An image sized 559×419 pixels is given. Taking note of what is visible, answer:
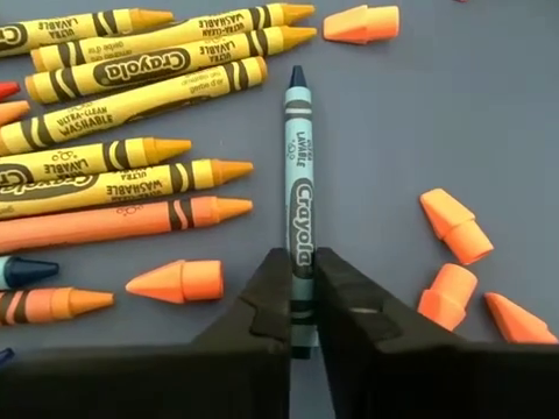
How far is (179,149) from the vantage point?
110 mm

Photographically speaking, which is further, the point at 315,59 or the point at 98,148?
the point at 315,59

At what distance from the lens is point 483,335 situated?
115mm

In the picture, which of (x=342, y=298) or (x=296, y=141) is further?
(x=296, y=141)

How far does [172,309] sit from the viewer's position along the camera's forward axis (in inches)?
3.99

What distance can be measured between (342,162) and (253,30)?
2.06 inches

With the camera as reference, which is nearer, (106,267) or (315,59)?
(106,267)

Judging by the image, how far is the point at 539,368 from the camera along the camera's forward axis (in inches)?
1.38

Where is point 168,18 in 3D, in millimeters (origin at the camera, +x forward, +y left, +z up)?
(120, 36, 61)

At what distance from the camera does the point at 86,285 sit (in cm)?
9.9

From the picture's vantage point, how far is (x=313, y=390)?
0.336 feet

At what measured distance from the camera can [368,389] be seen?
6.4cm

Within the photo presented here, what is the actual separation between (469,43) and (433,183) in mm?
59

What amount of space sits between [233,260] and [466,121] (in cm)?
9.3

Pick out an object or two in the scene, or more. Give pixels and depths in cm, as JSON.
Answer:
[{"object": "blue-grey crayon", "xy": [297, 198], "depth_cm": 11.1}]

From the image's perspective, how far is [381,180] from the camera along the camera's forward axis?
122mm

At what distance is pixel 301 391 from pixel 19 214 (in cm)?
8.9

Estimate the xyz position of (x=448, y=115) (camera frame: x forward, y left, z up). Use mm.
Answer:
(133, -58, 32)
